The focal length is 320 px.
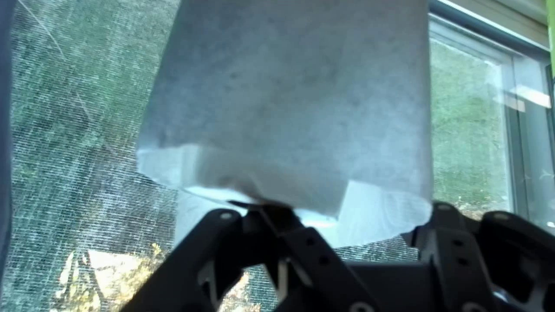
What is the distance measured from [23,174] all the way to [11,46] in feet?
0.29

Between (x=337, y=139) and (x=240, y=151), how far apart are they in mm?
39

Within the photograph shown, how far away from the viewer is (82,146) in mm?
221

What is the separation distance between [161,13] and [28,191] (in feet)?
0.55

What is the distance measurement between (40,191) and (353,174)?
20.0 centimetres

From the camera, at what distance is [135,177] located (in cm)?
22.8

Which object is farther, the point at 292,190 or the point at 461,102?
the point at 461,102

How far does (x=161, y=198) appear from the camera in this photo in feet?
0.76

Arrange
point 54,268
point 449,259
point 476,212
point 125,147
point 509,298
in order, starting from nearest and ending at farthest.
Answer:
point 449,259
point 509,298
point 54,268
point 125,147
point 476,212

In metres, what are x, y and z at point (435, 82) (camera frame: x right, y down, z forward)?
(0.175, -0.085, 0.358)

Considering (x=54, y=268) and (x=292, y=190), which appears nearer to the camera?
(x=292, y=190)

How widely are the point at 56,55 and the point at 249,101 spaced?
18.3cm

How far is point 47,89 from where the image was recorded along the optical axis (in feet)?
0.72

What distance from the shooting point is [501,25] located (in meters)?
0.33

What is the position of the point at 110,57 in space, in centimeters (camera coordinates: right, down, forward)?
(-12.8, -7.6, 24.2)

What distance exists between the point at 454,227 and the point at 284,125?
73mm

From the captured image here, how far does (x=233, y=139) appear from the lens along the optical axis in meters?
0.13

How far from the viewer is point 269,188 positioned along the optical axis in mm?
126

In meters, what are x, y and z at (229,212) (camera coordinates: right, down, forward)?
(-0.019, 0.021, 0.119)

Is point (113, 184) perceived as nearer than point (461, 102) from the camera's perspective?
Yes

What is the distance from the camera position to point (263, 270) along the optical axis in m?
0.24

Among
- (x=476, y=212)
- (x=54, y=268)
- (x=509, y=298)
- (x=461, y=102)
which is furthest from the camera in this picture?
(x=461, y=102)

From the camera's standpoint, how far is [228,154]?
0.12 meters
